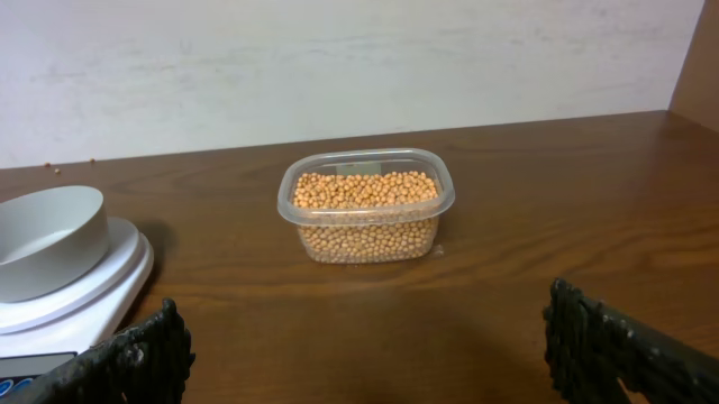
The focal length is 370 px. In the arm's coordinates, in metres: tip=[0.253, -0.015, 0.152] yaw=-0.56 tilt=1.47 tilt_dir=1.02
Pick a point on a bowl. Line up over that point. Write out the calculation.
Bowl: at (53, 219)
Going straight down, the gripper lands: below the picture
Offset right in the picture ≈ -0.304 m
Offset up in the picture ≈ 0.229 m
Picture right, in the arm's axes = (cos(yaw), sin(yaw)) = (cos(-0.56), sin(-0.56)) = (0.847, -0.531)
Picture up, in the arm's axes = (-sin(yaw), cos(yaw)) = (0.531, 0.847)
Move = offset right * picture right + offset up * picture up = -0.304 * (0.847, -0.531) + 0.229 * (0.531, 0.847) = (-0.136, 0.355) m
New position = tip + move = (0.253, -0.015) + (-0.136, 0.355) = (0.117, 0.340) m
Distance to move = sqrt((-0.136)^2 + 0.355^2) = 0.380 m
Lined up to begin with (within 0.02 m)? 0.380 >= 0.02, so no
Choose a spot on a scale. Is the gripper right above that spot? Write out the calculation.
Scale: at (58, 323)
Going straight down, the gripper lands: below the picture
Offset right in the picture ≈ -0.244 m
Offset up in the picture ≈ 0.131 m
Picture right, in the arm's axes = (cos(yaw), sin(yaw)) = (cos(-0.56), sin(-0.56)) = (0.847, -0.531)
Picture up, in the arm's axes = (-sin(yaw), cos(yaw)) = (0.531, 0.847)
Move = offset right * picture right + offset up * picture up = -0.244 * (0.847, -0.531) + 0.131 * (0.531, 0.847) = (-0.137, 0.241) m
New position = tip + move = (0.253, -0.015) + (-0.137, 0.241) = (0.116, 0.226) m
Distance to move = sqrt((-0.137)^2 + 0.241^2) = 0.277 m
Lined up (within 0.02 m)? 0.277 >= 0.02, so no
